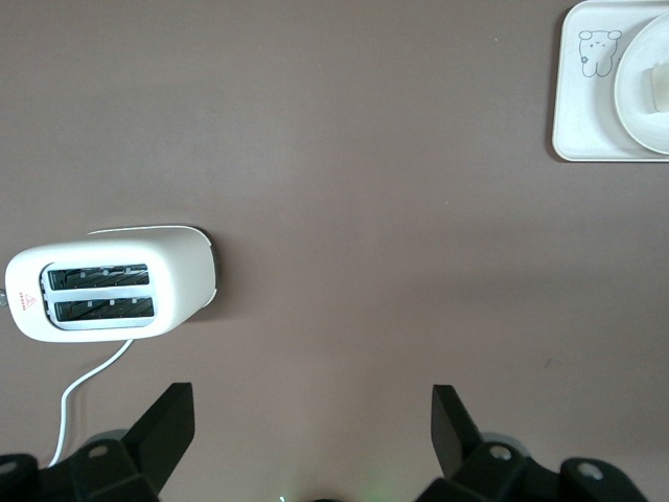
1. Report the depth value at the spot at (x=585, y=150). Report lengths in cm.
60.4 centimeters.
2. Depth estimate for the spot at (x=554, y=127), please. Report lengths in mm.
601 millimeters.
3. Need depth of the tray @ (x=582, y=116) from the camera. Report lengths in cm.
59.5 centimeters.
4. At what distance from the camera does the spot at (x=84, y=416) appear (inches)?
27.9 inches.
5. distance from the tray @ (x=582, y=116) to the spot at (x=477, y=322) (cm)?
34.9 centimeters.
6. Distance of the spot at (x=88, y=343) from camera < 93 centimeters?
Yes.
